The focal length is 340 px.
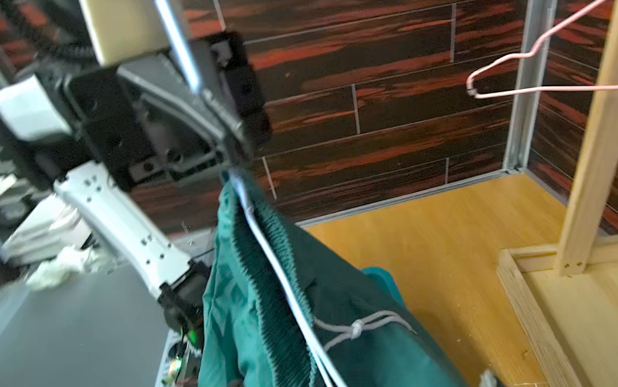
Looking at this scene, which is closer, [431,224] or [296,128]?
[431,224]

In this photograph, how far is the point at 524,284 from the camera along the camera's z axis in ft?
1.597

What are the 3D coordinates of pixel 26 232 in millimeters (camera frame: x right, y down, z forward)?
(-704, 94, 962)

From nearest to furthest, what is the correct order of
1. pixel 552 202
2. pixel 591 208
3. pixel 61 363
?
pixel 591 208 < pixel 61 363 < pixel 552 202

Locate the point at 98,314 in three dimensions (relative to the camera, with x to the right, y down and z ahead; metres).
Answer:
(-0.408, 0.225, 0.726)

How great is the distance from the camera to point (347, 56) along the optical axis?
27.66 inches

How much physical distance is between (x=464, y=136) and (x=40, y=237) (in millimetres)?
1090

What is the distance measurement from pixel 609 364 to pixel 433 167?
1.777 ft

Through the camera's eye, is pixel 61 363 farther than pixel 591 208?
Yes

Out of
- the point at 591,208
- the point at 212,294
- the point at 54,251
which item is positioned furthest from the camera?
the point at 54,251

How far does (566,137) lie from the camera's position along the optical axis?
0.673 m

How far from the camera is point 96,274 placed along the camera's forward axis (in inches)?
32.70

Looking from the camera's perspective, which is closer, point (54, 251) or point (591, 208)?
point (591, 208)

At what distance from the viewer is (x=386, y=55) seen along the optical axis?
707mm

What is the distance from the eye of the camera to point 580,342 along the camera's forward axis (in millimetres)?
438

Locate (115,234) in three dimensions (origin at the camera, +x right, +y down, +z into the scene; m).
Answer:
(-0.262, 0.054, 0.508)

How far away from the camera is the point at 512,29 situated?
697mm

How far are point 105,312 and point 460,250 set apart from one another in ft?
2.363

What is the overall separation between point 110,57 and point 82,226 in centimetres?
89.5

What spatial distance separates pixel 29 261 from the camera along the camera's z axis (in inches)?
35.99

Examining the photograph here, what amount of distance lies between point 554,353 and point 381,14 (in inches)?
24.44

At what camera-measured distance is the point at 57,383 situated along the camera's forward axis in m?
0.617

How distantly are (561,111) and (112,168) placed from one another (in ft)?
2.730
